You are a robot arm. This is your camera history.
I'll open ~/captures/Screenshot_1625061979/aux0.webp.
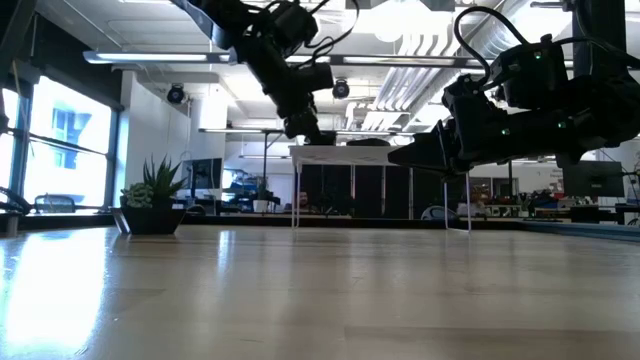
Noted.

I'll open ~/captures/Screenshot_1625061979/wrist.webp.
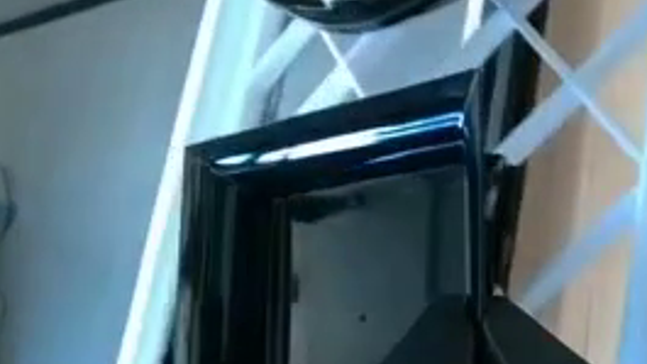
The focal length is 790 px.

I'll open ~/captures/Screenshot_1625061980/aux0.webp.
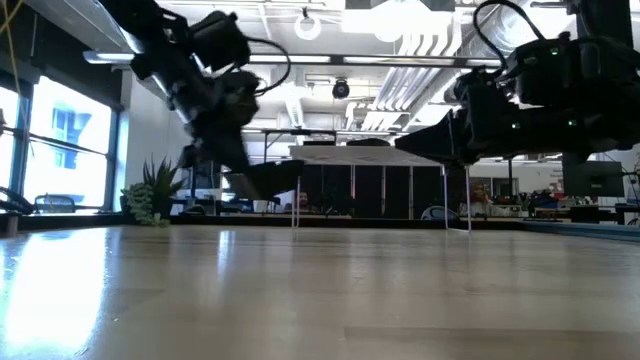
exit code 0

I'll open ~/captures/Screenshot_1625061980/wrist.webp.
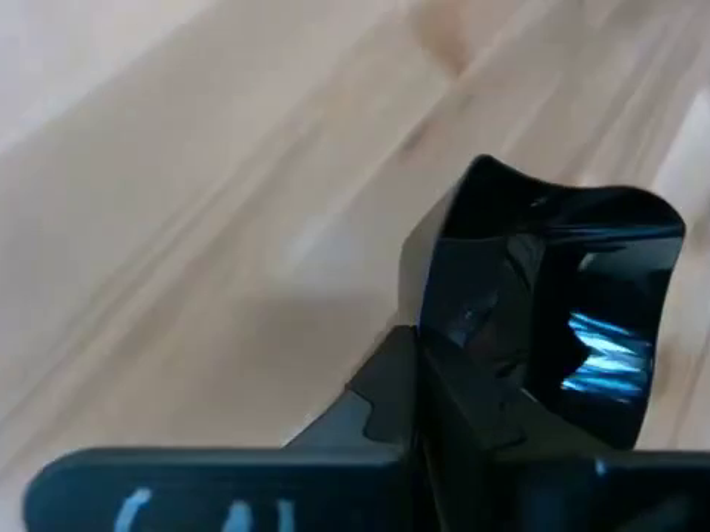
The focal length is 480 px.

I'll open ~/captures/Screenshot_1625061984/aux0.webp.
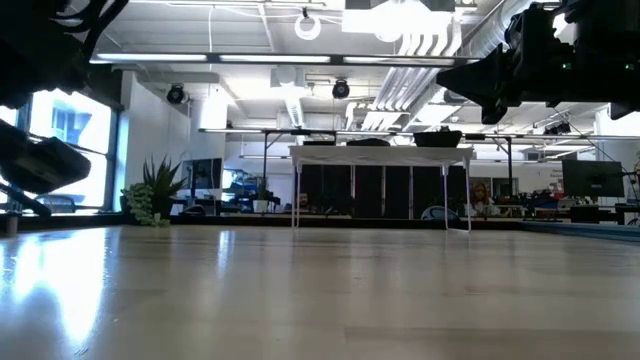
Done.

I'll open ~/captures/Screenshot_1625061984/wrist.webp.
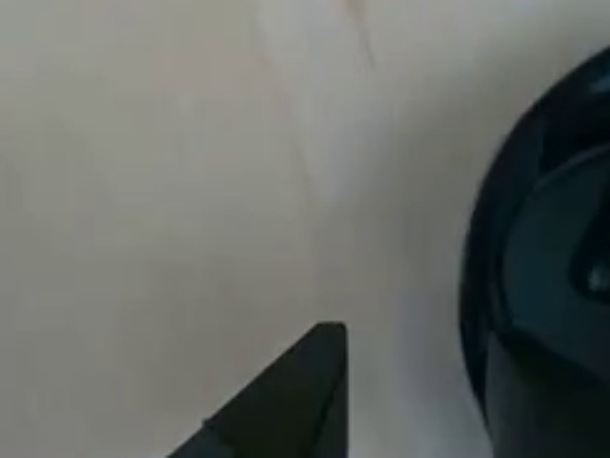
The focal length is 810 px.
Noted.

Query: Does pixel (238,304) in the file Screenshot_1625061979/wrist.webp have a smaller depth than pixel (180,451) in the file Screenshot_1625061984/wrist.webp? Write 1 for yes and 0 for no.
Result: 0
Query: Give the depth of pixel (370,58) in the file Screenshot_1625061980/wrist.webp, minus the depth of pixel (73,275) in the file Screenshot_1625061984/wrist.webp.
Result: 0.09 metres
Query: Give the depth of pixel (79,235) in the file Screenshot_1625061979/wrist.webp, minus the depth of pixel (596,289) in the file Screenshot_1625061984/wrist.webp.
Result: 2.57 metres
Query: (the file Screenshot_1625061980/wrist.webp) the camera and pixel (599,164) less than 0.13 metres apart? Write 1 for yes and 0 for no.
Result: 0
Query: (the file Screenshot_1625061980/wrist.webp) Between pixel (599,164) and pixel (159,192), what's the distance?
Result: 0.22 metres
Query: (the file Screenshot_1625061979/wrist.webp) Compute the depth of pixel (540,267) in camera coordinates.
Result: 0.29 metres
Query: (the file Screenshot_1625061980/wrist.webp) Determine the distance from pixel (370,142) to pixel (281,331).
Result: 0.09 metres
